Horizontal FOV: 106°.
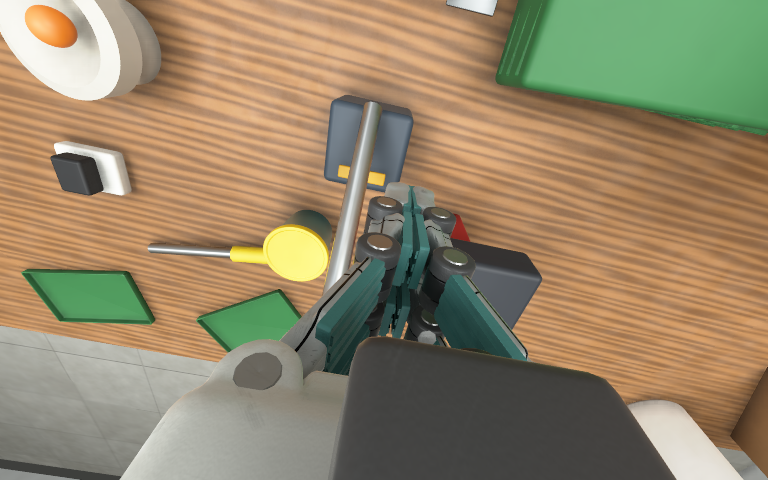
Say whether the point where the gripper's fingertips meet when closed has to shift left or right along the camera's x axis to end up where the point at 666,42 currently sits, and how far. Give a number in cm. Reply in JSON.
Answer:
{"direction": "right", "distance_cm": 25.7}

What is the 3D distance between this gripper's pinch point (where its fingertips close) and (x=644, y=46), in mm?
325

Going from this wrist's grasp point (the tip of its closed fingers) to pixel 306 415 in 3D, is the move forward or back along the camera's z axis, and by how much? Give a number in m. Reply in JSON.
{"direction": "back", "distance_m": 0.106}

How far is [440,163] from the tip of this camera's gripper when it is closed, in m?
0.33

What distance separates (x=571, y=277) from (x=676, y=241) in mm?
170

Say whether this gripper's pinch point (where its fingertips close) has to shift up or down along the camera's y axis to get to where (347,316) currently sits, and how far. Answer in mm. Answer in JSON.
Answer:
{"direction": "down", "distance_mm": 19}

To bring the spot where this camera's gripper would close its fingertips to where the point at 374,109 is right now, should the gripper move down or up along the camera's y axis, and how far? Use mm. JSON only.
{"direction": "up", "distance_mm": 144}

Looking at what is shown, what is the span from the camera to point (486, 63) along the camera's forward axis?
38.0cm

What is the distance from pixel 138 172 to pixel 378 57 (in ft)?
1.42

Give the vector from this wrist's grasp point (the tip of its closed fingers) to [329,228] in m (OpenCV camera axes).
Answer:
(-0.103, -0.019, 0.348)

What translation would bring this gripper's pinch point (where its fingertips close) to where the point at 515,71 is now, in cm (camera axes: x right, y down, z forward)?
(13.5, -18.4, 16.6)

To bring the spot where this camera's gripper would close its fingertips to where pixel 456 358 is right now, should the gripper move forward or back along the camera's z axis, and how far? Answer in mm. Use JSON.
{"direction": "back", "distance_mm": 117}

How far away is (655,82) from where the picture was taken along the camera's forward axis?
289 mm

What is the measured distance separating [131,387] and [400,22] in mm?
2961

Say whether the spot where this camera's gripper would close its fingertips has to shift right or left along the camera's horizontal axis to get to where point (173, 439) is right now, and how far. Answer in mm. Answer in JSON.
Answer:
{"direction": "left", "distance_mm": 37}

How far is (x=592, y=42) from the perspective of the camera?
275 mm

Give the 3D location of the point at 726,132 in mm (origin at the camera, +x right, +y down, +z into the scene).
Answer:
(482, -151, 407)

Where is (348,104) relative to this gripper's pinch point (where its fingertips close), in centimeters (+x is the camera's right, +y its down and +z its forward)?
(-5.0, -15.6, 18.3)

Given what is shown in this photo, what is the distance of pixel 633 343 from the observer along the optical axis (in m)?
0.62

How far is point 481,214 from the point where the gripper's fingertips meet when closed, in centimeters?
37.5
